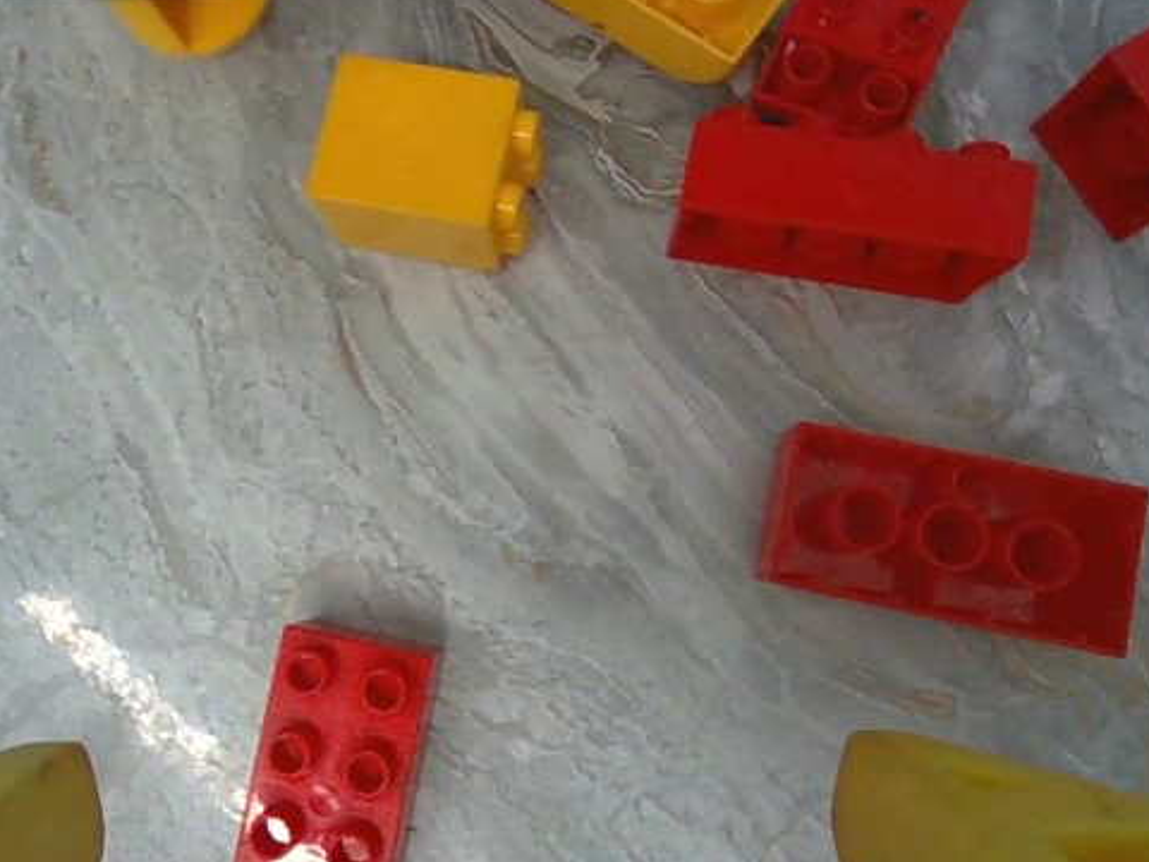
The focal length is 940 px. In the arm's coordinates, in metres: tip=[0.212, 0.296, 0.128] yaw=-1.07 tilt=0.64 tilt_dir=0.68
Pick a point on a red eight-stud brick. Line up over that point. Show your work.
Red eight-stud brick: at (331, 796)
Where the gripper would land: (535, 687)
Offset right in the image: about -0.040 m
Offset up in the image: about -0.019 m
Image right, in the arm's axes = (cos(yaw), sin(yaw)) = (cos(-1.07), sin(-1.07)) = (0.480, -0.877)
Image up, in the arm's axes = (-sin(yaw), cos(yaw)) = (0.877, 0.480)
Move = offset right * image right + offset up * image up = -0.040 * (0.480, -0.877) + (-0.019) * (0.877, 0.480) = (-0.036, 0.026) m
New position = tip + move = (0.212, 0.296) + (-0.036, 0.026) = (0.176, 0.322) m
Distance to move = sqrt((-0.036)^2 + 0.026^2) = 0.044 m
Lined up to begin with (within 0.02 m)? 0.044 >= 0.02, so no
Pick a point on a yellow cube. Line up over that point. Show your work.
Yellow cube: at (420, 159)
Where the gripper would land: (535, 687)
Offset right in the image: about -0.018 m
Offset up in the image: about 0.105 m
Image right, in the arm's axes = (cos(yaw), sin(yaw)) = (cos(-1.07), sin(-1.07)) = (0.480, -0.877)
Image up, in the arm's axes = (-sin(yaw), cos(yaw)) = (0.877, 0.480)
Move = offset right * image right + offset up * image up = -0.018 * (0.480, -0.877) + 0.105 * (0.877, 0.480) = (0.083, 0.066) m
New position = tip + move = (0.212, 0.296) + (0.083, 0.066) = (0.295, 0.362) m
Distance to move = sqrt(0.083^2 + 0.066^2) = 0.106 m
Lined up to begin with (within 0.02 m)? 0.106 >= 0.02, so no
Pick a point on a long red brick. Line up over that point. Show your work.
Long red brick: at (951, 537)
Where the gripper would land: (535, 687)
Offset right in the image: about 0.081 m
Offset up in the image: about 0.027 m
Image right, in the arm's axes = (cos(yaw), sin(yaw)) = (cos(-1.07), sin(-1.07)) = (0.480, -0.877)
Image up, in the arm's axes = (-sin(yaw), cos(yaw)) = (0.877, 0.480)
Move = offset right * image right + offset up * image up = 0.081 * (0.480, -0.877) + 0.027 * (0.877, 0.480) = (0.063, -0.058) m
New position = tip + move = (0.212, 0.296) + (0.063, -0.058) = (0.275, 0.238) m
Distance to move = sqrt(0.063^2 + (-0.058)^2) = 0.086 m
Lined up to begin with (within 0.02 m)? 0.086 >= 0.02, so no
